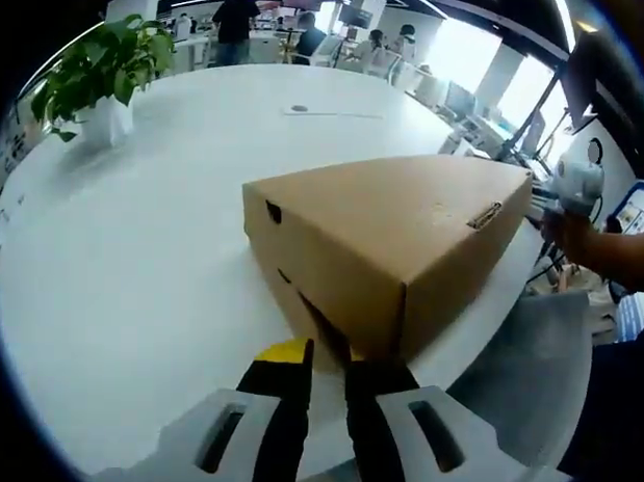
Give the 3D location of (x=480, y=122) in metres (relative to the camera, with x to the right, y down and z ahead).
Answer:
(1.660, -1.267, 1.616)

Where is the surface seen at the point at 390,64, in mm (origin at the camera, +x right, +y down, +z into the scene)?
(914, -2415, 2175)

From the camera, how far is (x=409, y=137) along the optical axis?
512mm

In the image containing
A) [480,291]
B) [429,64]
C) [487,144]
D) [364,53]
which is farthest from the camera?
[429,64]

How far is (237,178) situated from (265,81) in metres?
0.52

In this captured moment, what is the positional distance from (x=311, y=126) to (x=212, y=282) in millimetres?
370

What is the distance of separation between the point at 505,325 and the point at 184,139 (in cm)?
66.6

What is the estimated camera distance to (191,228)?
0.23 metres

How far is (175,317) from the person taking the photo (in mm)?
173

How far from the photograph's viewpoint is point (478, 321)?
24.1 centimetres

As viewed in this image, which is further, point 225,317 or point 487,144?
point 487,144

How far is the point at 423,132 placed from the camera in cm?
57.6

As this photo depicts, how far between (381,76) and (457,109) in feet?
3.71

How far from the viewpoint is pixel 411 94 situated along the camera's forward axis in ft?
12.19

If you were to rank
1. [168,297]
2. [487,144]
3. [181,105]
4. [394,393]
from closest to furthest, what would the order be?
1. [394,393]
2. [168,297]
3. [181,105]
4. [487,144]

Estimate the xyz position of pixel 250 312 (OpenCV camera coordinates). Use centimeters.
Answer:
(-7.0, 6.9, 19.7)

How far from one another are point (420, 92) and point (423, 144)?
4.56 meters

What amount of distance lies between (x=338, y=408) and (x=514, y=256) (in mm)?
475

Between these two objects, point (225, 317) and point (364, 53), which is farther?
point (364, 53)

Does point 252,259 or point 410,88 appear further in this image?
point 410,88

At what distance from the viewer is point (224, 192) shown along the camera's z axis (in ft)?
0.89

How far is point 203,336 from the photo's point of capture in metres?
0.17

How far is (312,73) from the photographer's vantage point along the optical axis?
728 millimetres
